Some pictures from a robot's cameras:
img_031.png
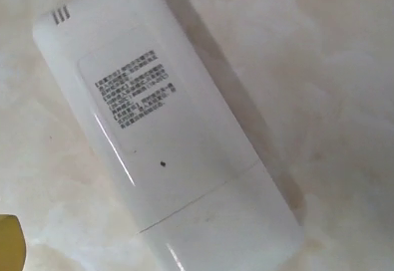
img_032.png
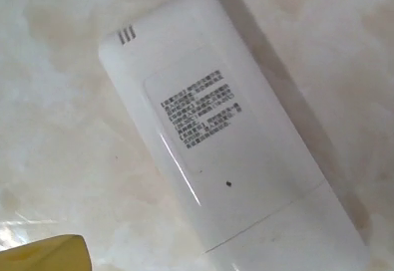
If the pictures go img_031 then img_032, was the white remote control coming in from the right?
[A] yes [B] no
[B]
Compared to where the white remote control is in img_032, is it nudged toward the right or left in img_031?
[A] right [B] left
[B]
